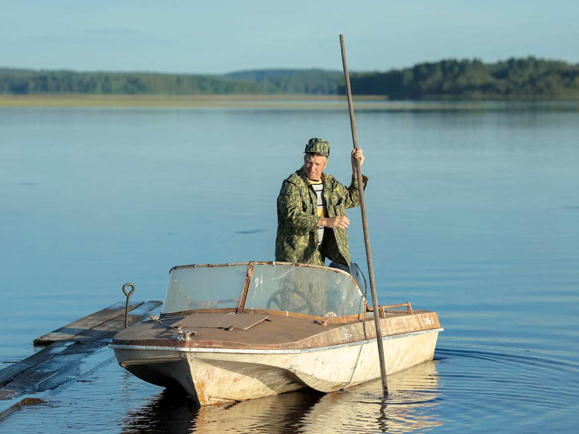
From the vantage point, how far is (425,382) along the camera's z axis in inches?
875

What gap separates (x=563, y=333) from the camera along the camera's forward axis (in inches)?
1050

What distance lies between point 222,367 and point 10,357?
5.61 m

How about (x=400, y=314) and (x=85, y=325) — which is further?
(x=85, y=325)

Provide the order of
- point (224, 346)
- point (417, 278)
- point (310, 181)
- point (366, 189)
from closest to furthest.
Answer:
point (224, 346) → point (310, 181) → point (417, 278) → point (366, 189)

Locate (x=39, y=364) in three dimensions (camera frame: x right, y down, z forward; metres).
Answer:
(-2.76, 1.63, 22.65)

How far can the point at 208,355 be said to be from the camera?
721 inches

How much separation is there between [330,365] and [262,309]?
0.86 m

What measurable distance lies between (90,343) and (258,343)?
700 cm

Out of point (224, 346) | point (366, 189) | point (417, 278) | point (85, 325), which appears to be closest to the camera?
point (224, 346)

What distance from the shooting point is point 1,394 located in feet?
66.1

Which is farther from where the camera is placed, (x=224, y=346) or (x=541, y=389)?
(x=541, y=389)

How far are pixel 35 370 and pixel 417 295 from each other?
10.4m

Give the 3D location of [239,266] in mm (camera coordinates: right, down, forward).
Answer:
(-492, 485, 20191)

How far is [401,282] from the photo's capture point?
33584 millimetres

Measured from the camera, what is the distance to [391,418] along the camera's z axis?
19.6m

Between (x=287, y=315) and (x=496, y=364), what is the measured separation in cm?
419

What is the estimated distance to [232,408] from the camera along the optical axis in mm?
19946

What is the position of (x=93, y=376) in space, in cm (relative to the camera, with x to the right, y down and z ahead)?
(-215, 174, 2246)

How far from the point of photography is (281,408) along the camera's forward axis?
20.2 m

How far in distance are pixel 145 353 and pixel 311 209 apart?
3265 millimetres

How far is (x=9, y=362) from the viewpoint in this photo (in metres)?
23.5
